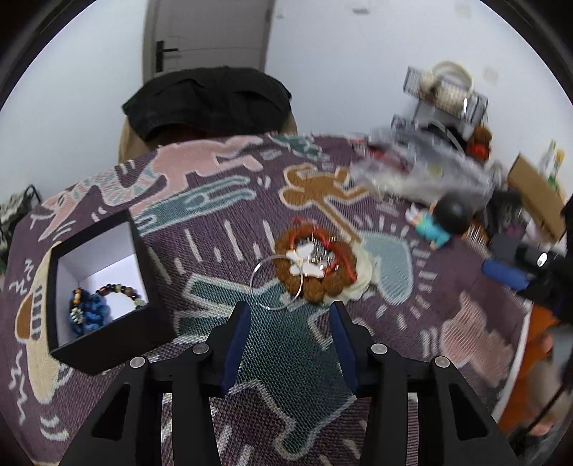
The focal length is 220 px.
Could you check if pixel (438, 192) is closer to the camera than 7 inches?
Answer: no
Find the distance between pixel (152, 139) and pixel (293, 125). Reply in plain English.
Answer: The actual distance between pixel (152, 139) and pixel (293, 125) is close to 15.7 inches.
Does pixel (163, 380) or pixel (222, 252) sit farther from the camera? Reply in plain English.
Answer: Comparing pixel (222, 252) and pixel (163, 380), the more distant object is pixel (222, 252).
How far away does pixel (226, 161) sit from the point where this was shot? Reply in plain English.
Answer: From where the picture was taken, pixel (226, 161) is about 14.0 inches away.
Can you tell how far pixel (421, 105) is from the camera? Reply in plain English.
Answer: The estimated depth of pixel (421, 105) from the camera is 22.8 inches.
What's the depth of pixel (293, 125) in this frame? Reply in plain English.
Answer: By my estimate, pixel (293, 125) is 23.0 inches from the camera.
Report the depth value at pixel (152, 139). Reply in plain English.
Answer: The estimated depth of pixel (152, 139) from the camera is 16.0 inches.
